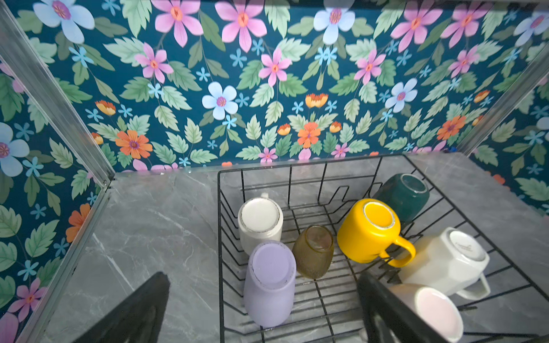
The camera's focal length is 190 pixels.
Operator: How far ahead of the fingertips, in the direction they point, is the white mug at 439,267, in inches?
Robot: About 5.3 in.
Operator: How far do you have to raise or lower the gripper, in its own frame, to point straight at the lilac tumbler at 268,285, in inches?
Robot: Down: 4.9 in.
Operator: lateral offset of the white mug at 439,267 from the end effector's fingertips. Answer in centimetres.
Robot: Right: 26.3 cm.
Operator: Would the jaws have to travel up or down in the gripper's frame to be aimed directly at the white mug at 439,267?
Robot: Down.
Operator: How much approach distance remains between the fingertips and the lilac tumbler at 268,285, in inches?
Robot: About 3.3 in.
